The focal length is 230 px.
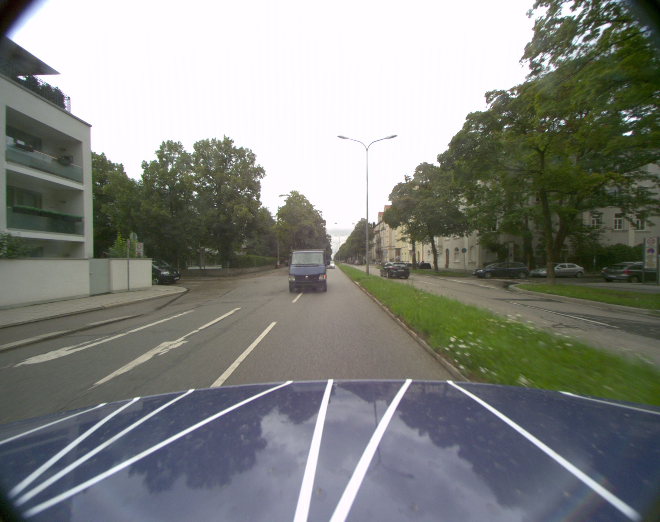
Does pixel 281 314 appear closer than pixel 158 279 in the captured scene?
Yes

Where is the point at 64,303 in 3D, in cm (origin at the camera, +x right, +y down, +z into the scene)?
(-1040, 157, 904)

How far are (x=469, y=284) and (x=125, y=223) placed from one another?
95.0ft

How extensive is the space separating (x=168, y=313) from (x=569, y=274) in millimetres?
31091

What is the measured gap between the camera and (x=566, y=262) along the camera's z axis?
25.8 meters

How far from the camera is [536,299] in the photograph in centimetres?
1073

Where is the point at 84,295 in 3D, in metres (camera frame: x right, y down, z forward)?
(-10.46, 1.35, 9.83)

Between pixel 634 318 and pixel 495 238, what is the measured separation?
2284 centimetres

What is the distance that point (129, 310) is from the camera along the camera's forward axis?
8936 mm

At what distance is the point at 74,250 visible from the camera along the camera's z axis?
13017 mm

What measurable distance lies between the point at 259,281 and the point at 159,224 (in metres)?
10.8

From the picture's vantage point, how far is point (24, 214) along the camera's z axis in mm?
10370

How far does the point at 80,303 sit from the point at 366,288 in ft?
39.6

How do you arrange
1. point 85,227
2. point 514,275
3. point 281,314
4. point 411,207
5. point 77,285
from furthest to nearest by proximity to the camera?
1. point 411,207
2. point 514,275
3. point 85,227
4. point 77,285
5. point 281,314

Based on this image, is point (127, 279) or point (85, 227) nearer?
point (127, 279)

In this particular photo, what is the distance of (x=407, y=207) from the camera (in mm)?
25535

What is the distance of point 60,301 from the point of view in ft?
29.3

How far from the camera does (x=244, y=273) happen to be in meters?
27.2

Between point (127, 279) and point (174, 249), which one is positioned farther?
point (174, 249)

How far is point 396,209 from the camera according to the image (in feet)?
92.4

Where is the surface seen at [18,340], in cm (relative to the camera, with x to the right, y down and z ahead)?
(-739, 180, 548)

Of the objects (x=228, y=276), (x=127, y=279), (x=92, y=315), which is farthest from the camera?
(x=228, y=276)

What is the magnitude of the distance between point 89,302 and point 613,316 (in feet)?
63.1
